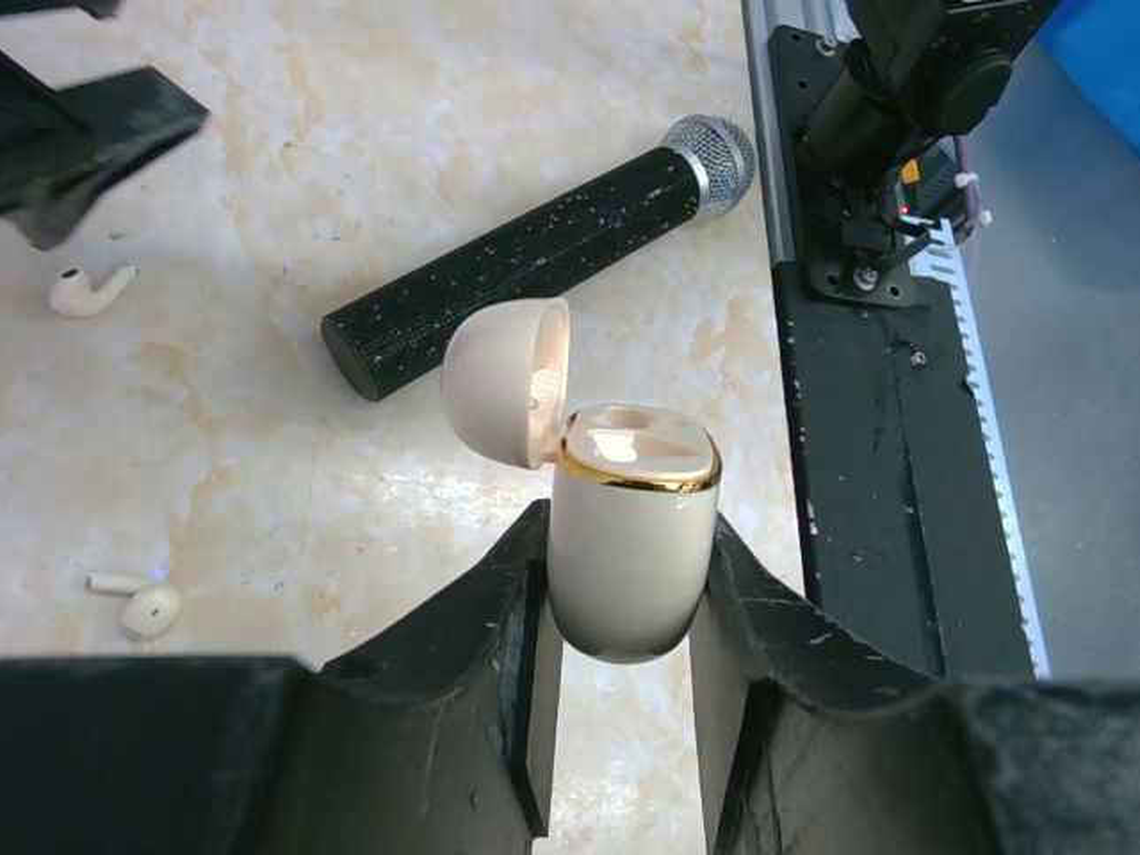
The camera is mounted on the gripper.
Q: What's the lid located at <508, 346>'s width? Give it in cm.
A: roughly 2.0 cm
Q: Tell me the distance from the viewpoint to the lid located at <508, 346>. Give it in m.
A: It's roughly 0.119 m from the lens.
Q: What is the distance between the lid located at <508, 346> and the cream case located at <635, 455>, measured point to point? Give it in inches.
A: ~1.3 in
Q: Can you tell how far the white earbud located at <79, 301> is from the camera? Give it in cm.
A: It's about 28.8 cm away.
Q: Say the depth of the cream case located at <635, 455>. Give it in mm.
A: 98 mm from the camera.
